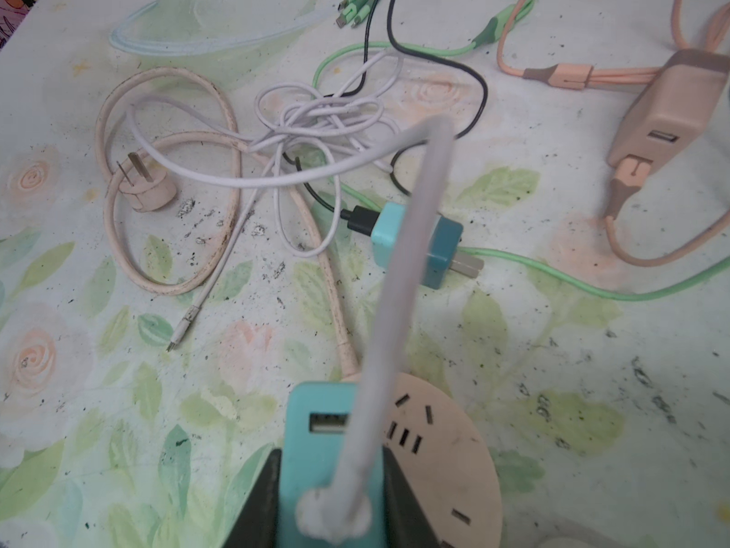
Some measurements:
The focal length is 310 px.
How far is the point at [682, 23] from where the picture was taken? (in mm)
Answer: 230
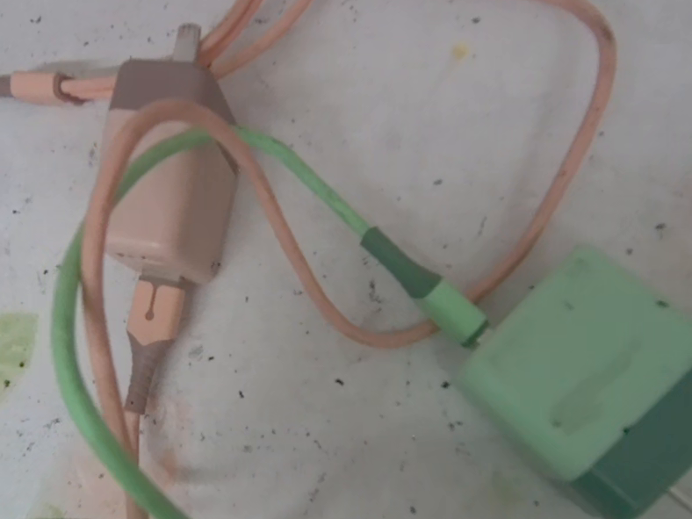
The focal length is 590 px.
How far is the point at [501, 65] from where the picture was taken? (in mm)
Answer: 187
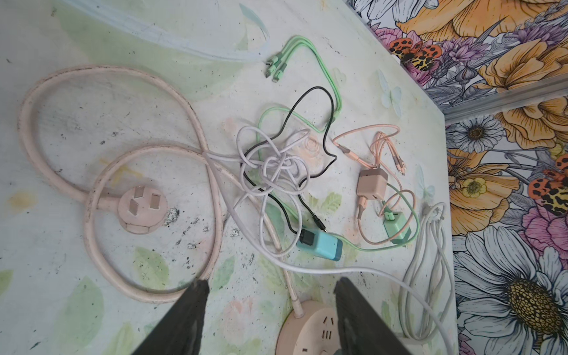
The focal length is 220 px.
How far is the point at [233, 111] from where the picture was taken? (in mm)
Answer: 265
